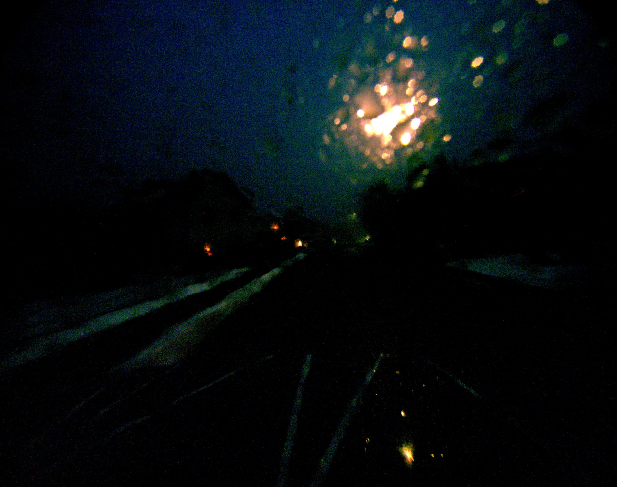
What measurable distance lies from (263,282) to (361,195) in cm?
4020

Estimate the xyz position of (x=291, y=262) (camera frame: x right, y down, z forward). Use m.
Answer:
(-1.38, 1.23, 16.01)

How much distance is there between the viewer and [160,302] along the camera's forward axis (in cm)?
603

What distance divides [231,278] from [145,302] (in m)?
4.28

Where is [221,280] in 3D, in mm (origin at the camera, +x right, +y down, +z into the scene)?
(-3727, 1475, 9194)

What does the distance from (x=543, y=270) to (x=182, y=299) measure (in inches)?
485

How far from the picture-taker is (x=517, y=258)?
391 inches

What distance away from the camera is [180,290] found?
7.26 meters

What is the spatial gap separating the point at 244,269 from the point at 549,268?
43.7 feet

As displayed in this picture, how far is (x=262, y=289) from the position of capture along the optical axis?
7.86m

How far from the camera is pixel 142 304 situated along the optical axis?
5.77m

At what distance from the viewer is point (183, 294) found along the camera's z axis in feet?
21.9

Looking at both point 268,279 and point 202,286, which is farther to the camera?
point 268,279

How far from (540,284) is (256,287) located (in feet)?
29.5

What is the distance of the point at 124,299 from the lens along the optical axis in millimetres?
7377

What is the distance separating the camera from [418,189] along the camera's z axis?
29.1 metres

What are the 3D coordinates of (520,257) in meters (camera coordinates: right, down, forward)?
(9.61, 0.52, 9.87)

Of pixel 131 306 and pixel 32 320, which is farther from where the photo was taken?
pixel 32 320

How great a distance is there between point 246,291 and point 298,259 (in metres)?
11.7

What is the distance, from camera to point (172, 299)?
20.6 ft
